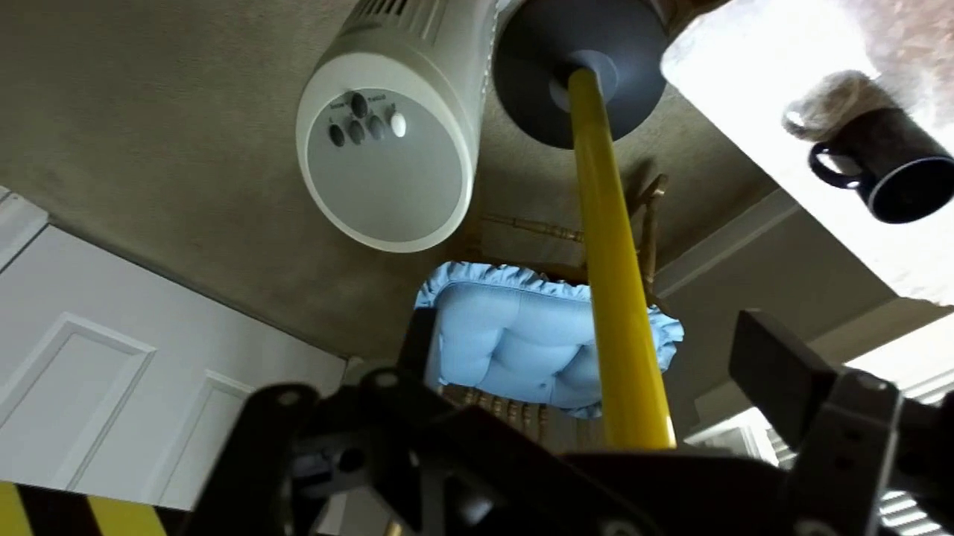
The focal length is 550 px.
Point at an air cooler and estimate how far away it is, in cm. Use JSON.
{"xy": [396, 90], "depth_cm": 41.1}
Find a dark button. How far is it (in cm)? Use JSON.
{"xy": [336, 132], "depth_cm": 43.1}
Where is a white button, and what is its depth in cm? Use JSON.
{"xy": [399, 123], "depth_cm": 41.8}
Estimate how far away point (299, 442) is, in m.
0.095
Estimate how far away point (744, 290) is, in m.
1.223
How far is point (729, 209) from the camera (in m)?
1.317
